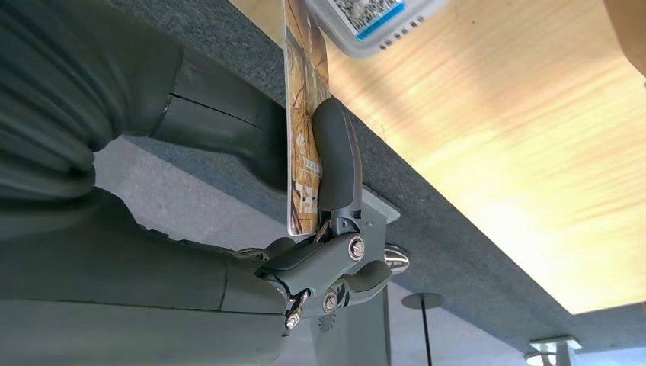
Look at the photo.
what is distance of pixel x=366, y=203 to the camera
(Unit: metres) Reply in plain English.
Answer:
The camera sees pixel x=366, y=203 at a depth of 1.407 m.
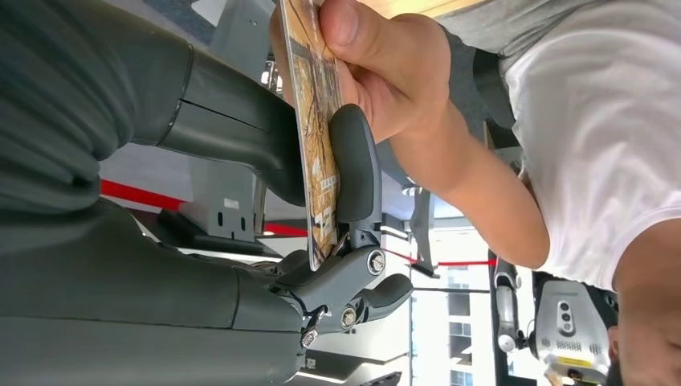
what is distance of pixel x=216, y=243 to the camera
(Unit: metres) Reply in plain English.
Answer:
The camera sees pixel x=216, y=243 at a depth of 1.119 m.
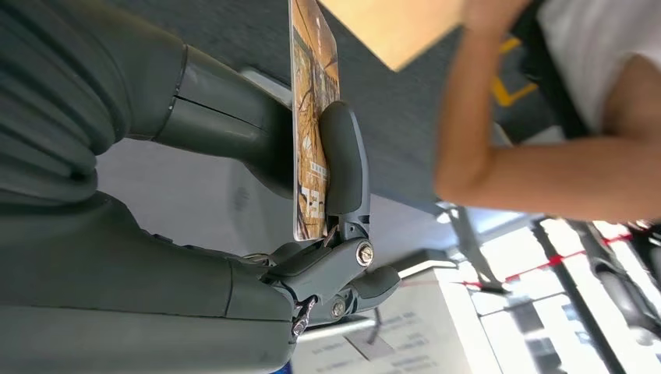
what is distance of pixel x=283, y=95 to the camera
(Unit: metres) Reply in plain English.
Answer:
The camera sees pixel x=283, y=95 at a depth of 1.480 m.
